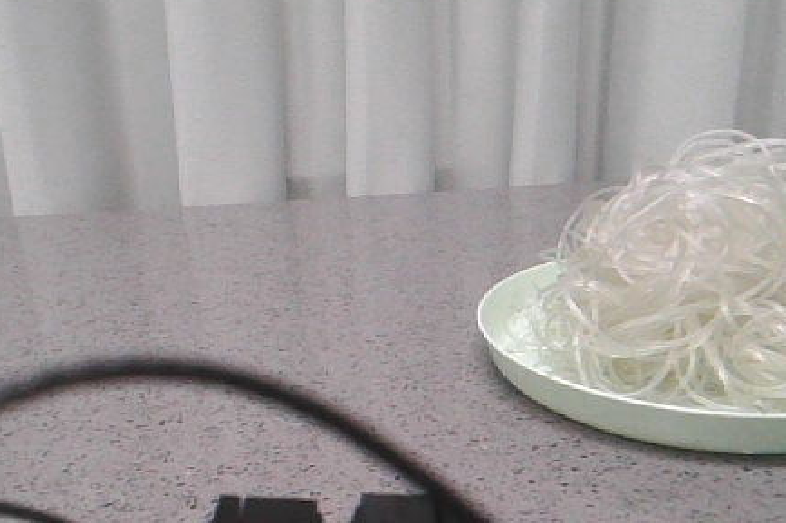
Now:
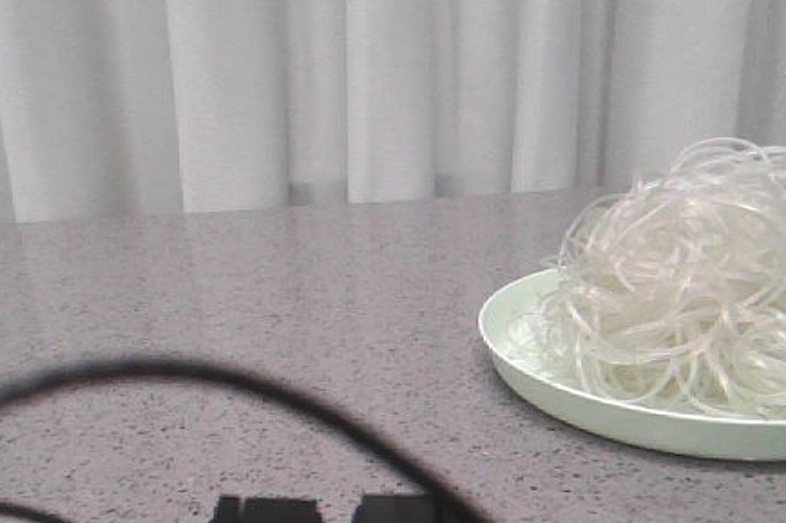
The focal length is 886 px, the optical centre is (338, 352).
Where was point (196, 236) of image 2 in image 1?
[194, 230]
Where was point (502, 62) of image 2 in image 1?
[501, 55]
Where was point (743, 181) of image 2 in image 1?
[742, 174]
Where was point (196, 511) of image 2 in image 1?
[193, 504]
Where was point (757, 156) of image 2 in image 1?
[757, 148]
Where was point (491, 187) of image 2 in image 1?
[490, 181]
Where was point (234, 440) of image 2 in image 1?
[232, 434]
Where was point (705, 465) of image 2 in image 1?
[703, 459]
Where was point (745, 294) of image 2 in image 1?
[744, 286]
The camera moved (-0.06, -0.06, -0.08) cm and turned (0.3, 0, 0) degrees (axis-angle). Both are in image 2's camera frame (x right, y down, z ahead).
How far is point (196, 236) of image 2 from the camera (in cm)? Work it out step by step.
Same point in image 1: (194, 230)
Lens distortion: small
Without the rotation = (194, 230) rotated by (-0.3, 0, 0) degrees = (194, 235)
Parallax in x = 194 - 196 = -2 px, too small to triangulate
Depth by eye ≈ 62.8 cm
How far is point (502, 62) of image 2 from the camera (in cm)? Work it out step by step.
Same point in image 1: (501, 55)
Lens distortion: small
Without the rotation = (501, 55) rotated by (-0.3, 0, 0) degrees = (501, 60)
Parallax in y = 60 - 62 = -2 px, too small to triangulate
Depth by eye ≈ 68.8 cm
